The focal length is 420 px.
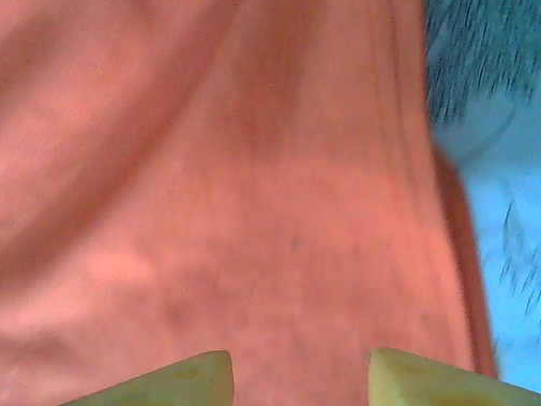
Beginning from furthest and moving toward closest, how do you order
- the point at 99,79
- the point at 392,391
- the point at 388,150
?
the point at 99,79, the point at 388,150, the point at 392,391

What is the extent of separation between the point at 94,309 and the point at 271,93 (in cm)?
12.3

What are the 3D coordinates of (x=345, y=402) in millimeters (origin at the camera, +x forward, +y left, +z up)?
(161, -29, -78)

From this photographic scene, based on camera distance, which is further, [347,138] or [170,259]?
[170,259]

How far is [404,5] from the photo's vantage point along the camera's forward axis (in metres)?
0.12

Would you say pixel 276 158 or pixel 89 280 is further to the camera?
pixel 89 280

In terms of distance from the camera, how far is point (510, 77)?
0.12m

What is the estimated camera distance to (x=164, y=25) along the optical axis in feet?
0.48

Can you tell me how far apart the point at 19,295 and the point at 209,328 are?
0.10m

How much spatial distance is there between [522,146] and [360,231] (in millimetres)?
57

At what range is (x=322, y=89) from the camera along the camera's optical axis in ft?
0.45

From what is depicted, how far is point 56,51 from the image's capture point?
0.536 ft

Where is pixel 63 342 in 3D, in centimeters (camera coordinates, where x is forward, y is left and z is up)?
(19.8, 9.6, -6.5)

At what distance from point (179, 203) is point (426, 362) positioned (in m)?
0.11

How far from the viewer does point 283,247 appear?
0.15 meters

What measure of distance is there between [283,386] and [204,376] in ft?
0.33

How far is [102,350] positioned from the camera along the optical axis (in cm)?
19.2

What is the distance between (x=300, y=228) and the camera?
5.90 inches

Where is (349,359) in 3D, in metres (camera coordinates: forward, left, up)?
(0.156, -0.030, -0.059)

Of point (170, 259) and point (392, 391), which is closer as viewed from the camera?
point (392, 391)

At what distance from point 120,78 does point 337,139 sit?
0.08m

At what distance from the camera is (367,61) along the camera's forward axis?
5.13 inches

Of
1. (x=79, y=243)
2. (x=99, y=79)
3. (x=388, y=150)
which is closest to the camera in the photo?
(x=388, y=150)
